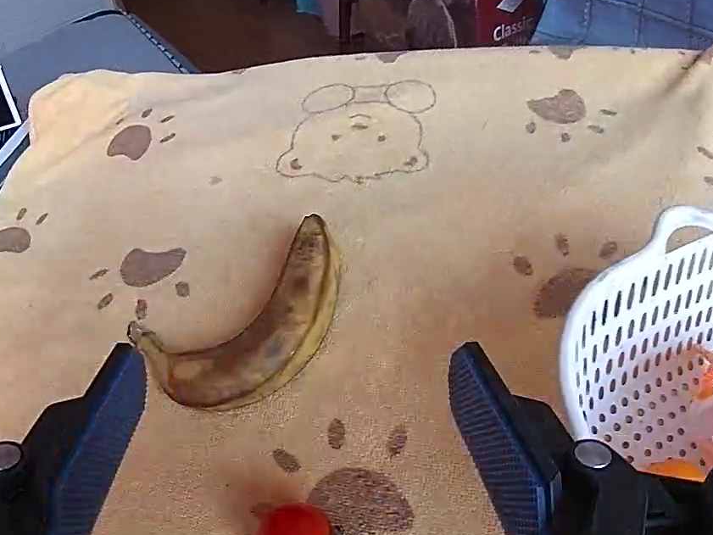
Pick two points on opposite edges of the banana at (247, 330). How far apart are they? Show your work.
Real size ~ 10.3 cm
Edges: (160, 388), (339, 271)
Size in pixels = sqrt((339 - 160)**2 + (388 - 271)**2) = 214 px
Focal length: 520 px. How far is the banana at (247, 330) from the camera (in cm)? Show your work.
Depth = focal length * real size / size in pixels = 520 * 10.3 / 214 = 25.0 cm
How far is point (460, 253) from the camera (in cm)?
26.6
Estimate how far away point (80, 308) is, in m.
0.292
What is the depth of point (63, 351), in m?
0.273
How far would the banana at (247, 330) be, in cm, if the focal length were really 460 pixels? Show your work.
Depth = focal length * real size / size in pixels = 460 * 10.3 / 214 = 22.1 cm
